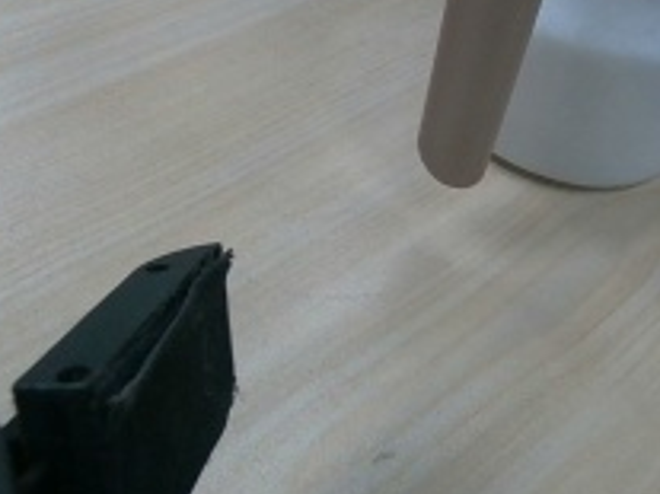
Measured point to point, the spot at pixel (521, 374) and the beige handle at (483, 27) are 3 inches apart.
Measured point to point, the spot at pixel (384, 62) and the spot at pixel (639, 199) are 3 inches apart.
Measured point to point, the spot at pixel (323, 403) and the spot at pixel (151, 297) are 3 inches apart.
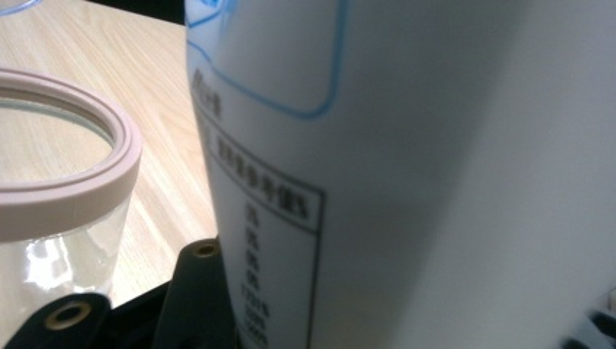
Measured point to point, the spot at pixel (119, 246) and the spot at pixel (41, 39) are 11 inches apart.
Measured point to point, the spot at pixel (156, 69) and the spot at pixel (114, 199) are 13 inches apart.
Measured point to point, the spot at pixel (170, 98) and the spot at pixel (58, 82) are 9 inches apart.
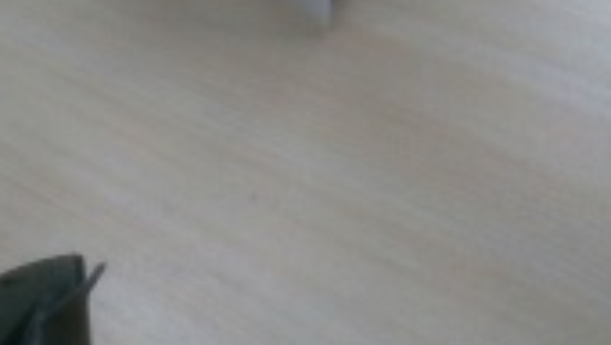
Measured point to point, the spot at pixel (609, 37) and the spot at pixel (591, 235) are 3 inches apart.
Measured point to point, the spot at pixel (224, 149) and the spot at pixel (540, 1) are 4 inches apart.
Measured point to point, the spot at pixel (591, 325) and the spot at pixel (210, 159) are 4 inches apart.
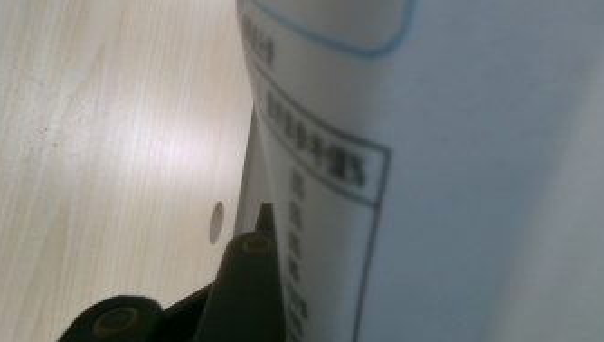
Measured point to point, the spot at pixel (51, 306) and the spot at pixel (131, 232) are 3 inches apart.
Measured point to point, the spot at pixel (165, 205) and the spot at pixel (93, 272) are 3 inches apart.
Measured point to point, the spot at pixel (161, 149) and the spot at pixel (152, 266) are 3 inches apart.
